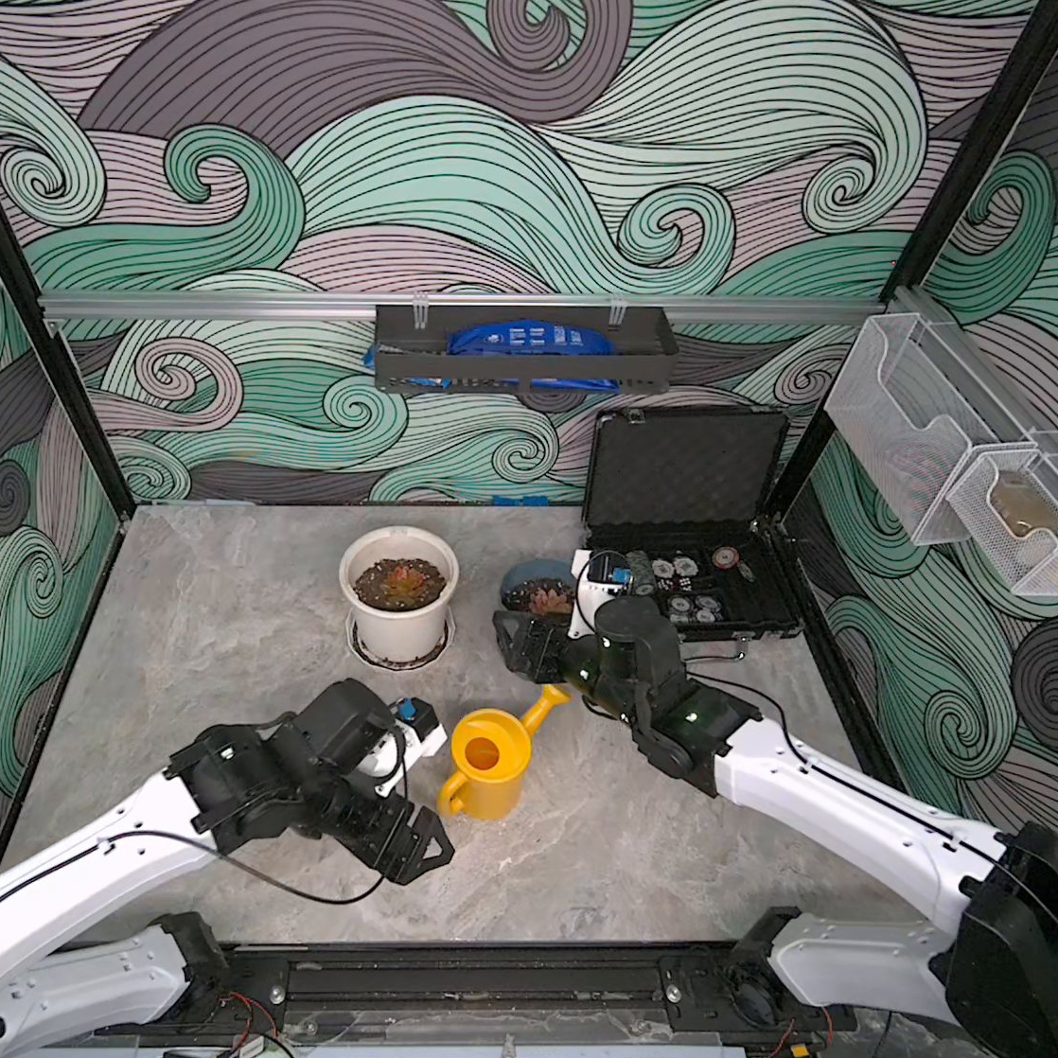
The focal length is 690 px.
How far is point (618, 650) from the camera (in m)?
0.600
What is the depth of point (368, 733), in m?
0.555
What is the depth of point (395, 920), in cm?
80.1
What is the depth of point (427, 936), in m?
0.789
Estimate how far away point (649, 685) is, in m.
0.601
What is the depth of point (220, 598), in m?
1.103
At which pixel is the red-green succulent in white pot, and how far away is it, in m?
(392, 584), 0.979 m
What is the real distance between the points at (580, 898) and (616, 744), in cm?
21.1
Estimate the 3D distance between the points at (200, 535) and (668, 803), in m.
0.846
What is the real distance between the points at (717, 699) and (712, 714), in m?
0.019
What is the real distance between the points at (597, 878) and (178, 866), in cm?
55.1
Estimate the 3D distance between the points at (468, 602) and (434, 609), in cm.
19.7
